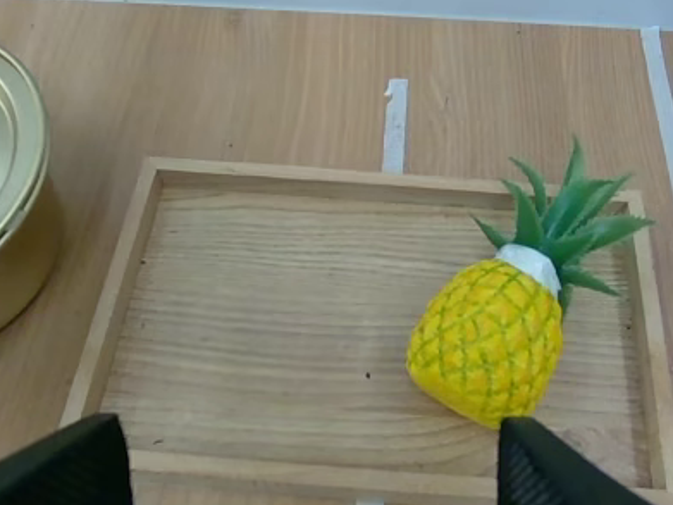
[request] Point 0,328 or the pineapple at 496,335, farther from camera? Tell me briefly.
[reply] Point 0,328 is more distant.
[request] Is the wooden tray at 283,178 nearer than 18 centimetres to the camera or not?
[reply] No.
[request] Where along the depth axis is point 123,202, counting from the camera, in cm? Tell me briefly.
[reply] Estimated at 37.6 centimetres.
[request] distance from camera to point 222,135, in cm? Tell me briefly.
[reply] I'd estimate 39.8 centimetres.
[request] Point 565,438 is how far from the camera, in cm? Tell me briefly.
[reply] Its depth is about 28.7 centimetres.
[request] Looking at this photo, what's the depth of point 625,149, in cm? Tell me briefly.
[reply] The camera is 37.8 centimetres from point 625,149.
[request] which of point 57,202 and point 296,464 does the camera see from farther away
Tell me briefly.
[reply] Looks like point 57,202.
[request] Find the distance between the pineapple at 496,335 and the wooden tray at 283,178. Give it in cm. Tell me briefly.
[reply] ~14.8 centimetres
